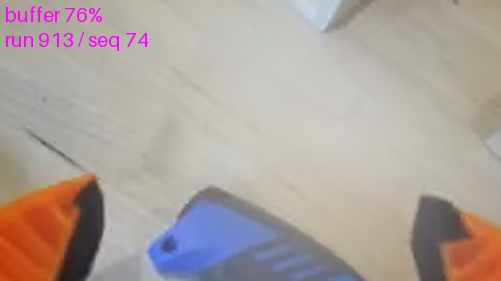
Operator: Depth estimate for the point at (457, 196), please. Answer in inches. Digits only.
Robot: 14.0
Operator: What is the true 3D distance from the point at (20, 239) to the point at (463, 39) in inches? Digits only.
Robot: 11.3
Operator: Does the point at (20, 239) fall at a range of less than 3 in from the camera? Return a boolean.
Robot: false
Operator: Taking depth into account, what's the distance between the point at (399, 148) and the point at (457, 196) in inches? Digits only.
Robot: 1.5
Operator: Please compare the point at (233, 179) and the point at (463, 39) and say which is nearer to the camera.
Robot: point at (233, 179)
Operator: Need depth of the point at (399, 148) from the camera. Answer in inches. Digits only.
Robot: 14.1
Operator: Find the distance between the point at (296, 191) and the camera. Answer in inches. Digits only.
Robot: 13.4
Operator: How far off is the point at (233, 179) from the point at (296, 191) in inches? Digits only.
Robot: 1.2
